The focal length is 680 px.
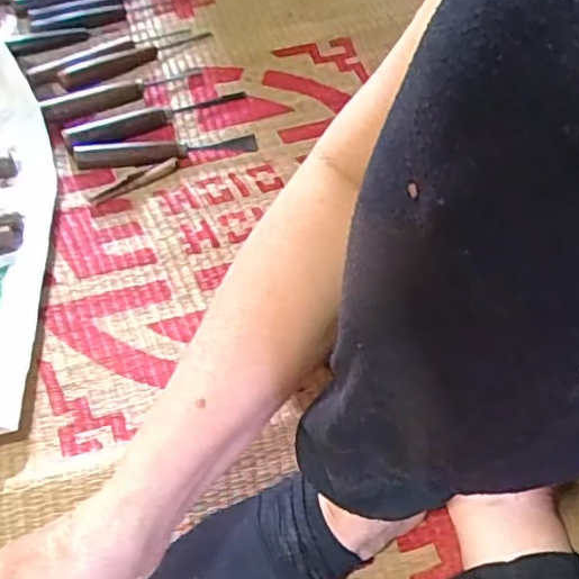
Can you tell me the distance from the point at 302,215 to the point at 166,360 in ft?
0.81

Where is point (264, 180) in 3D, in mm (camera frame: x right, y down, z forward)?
(-23, -102, 632)

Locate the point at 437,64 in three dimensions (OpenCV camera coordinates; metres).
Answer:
(0.033, -0.051, 0.153)

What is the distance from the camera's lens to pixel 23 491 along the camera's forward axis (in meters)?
0.45

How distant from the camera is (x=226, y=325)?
1.091 feet

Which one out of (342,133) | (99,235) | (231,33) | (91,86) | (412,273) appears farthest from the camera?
(231,33)

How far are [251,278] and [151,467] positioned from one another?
4.08 inches

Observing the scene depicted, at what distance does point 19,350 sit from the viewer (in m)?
0.51

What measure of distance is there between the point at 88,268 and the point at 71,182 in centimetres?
9.7

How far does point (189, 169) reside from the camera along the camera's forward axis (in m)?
0.63

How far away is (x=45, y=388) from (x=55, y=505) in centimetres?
9.3

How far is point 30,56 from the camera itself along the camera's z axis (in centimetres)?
67.9

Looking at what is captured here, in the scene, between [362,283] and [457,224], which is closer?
[457,224]

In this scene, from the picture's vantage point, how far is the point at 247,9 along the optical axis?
2.474 feet

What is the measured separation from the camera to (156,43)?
710 millimetres

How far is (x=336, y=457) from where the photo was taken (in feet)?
0.96

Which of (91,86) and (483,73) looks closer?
(483,73)

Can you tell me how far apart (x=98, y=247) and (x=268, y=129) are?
0.675ft

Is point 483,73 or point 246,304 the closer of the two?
point 483,73

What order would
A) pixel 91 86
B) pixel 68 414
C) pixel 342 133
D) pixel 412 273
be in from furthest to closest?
pixel 91 86, pixel 68 414, pixel 342 133, pixel 412 273

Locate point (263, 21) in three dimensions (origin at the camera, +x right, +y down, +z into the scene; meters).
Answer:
(-0.029, -0.299, 0.750)

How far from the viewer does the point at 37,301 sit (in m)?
0.54

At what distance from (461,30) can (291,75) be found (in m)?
0.59
